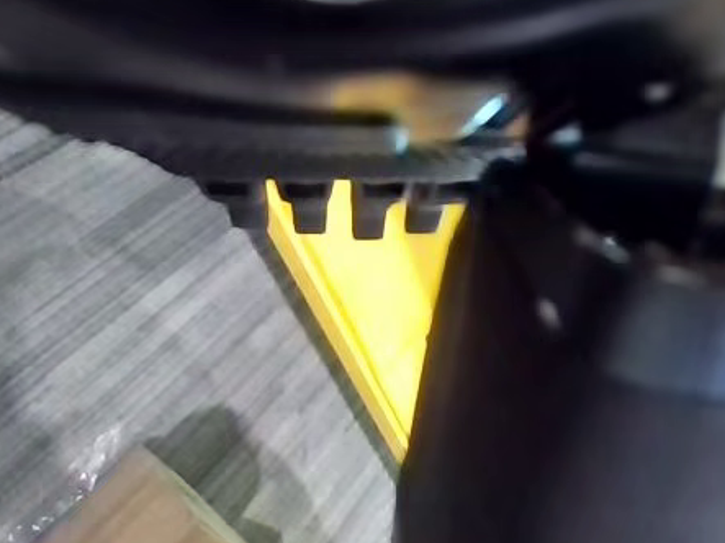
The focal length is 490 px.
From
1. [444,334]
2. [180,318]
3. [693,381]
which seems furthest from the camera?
[180,318]

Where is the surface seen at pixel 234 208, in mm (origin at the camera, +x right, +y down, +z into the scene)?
(-34, -17, 129)

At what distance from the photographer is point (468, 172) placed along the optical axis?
0.07 m

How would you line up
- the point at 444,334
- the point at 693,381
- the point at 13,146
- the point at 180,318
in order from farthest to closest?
the point at 180,318 → the point at 13,146 → the point at 444,334 → the point at 693,381

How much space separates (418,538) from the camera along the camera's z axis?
6.5cm

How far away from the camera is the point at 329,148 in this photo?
0.207 feet

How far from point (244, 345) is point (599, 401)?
823mm

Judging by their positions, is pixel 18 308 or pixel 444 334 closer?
pixel 444 334

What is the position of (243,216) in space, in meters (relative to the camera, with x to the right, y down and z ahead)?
(-0.034, -0.016, 0.138)

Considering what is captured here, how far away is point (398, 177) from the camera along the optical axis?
0.273ft

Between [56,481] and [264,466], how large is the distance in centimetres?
35.9

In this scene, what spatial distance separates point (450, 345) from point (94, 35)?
5.1 cm

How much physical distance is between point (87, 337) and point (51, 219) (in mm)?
165

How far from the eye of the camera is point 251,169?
0.251 ft

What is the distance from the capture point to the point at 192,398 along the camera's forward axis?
0.79 m

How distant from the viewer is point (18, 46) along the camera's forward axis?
0.05 m

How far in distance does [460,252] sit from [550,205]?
14 mm

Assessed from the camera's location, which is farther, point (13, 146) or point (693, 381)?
point (13, 146)

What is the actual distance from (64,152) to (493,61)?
2.211 feet

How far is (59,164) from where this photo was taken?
23.21 inches

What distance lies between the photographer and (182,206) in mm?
703

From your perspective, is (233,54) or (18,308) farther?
(18,308)

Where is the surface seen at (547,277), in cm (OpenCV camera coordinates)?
(1.8, 0.1, 4.9)
